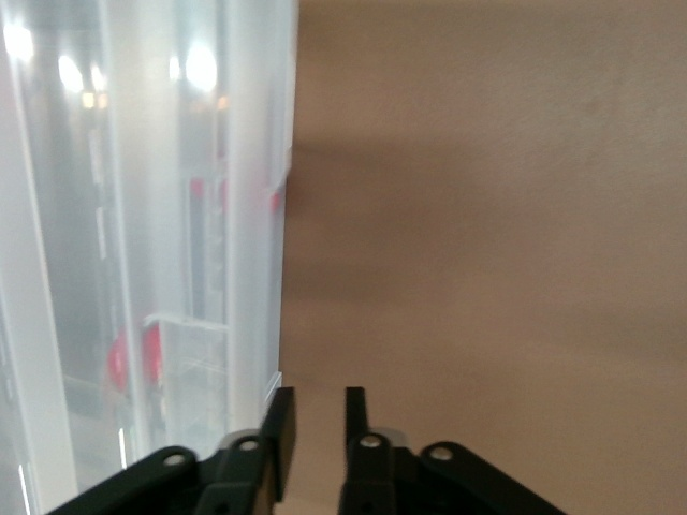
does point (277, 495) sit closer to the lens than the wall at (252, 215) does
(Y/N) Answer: Y
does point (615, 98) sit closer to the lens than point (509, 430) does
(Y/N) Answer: Y
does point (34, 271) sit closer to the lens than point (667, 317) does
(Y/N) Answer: Y
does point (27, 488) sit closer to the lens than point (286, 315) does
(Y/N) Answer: Y
